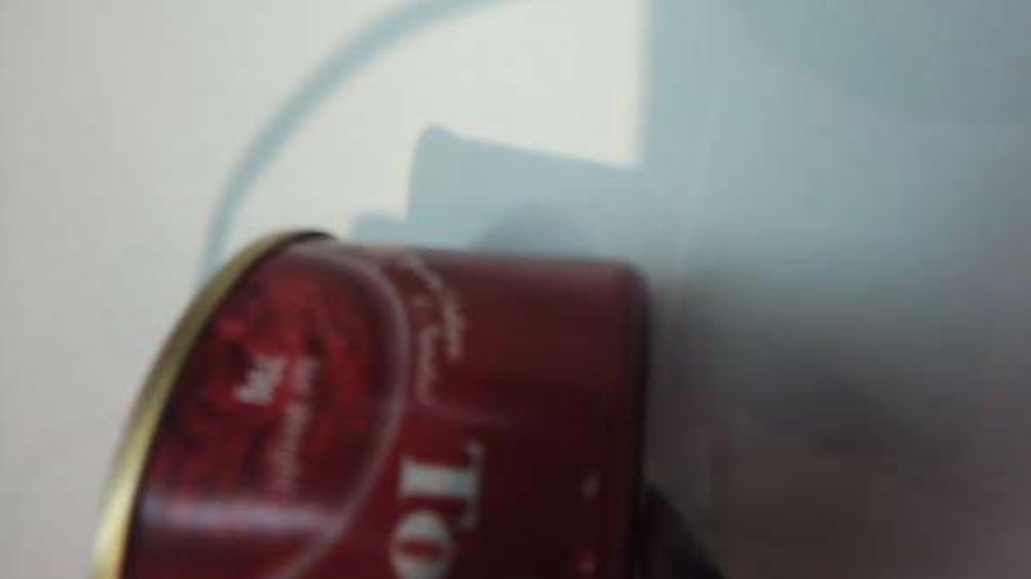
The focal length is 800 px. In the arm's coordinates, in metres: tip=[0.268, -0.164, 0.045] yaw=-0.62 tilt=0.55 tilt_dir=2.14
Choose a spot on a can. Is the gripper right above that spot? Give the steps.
Can: pixel (259, 493)
Where the gripper would land: (547, 437)
Offset right in the image ≈ -0.004 m
Offset up in the image ≈ 0.018 m (measured in the arm's xy plane; from this camera angle, the point appears below the landing spot)
Image right, in the arm's axes = (cos(yaw), sin(yaw)) = (cos(-0.62), sin(-0.62)) = (0.814, -0.581)
Image up, in the arm's axes = (-sin(yaw), cos(yaw)) = (0.581, 0.814)
Move = offset right × image right + offset up × image up = -0.004 × (0.814, -0.581) + 0.018 × (0.581, 0.814) = (0.007, 0.017) m
Goal = tip + move = (0.268, -0.164) + (0.007, 0.017) = (0.275, -0.147) m
Distance to move = √(0.007² + 0.017²) = 0.018 m
Lined up (within 0.02 m)? 0.018 < 0.02, so yes
